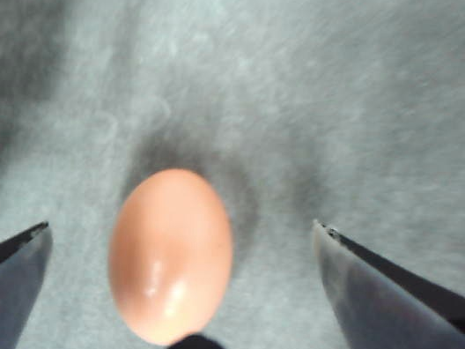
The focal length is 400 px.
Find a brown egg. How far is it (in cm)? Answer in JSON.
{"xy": [170, 252], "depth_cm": 12.7}
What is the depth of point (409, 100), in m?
0.160
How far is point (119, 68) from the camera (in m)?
0.176
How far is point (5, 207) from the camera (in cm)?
17.2
